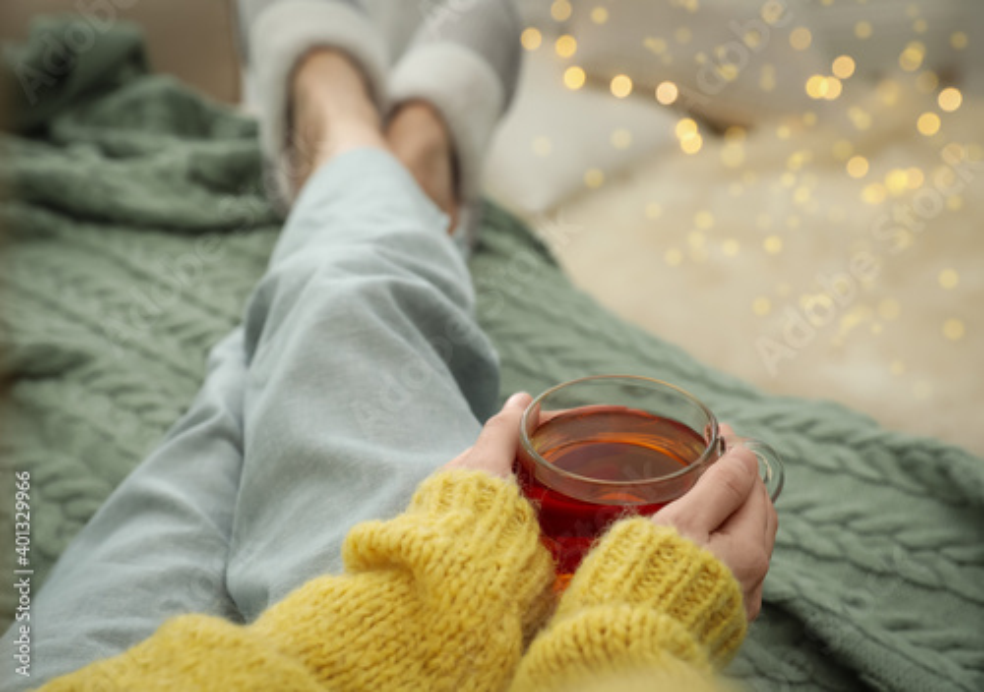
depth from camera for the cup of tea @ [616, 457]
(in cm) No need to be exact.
64
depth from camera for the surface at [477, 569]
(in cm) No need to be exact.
59
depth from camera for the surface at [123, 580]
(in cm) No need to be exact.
72
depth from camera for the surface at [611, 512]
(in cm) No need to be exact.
61
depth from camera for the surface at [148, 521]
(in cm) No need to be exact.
77
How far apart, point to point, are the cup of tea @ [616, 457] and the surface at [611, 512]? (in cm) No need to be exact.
4
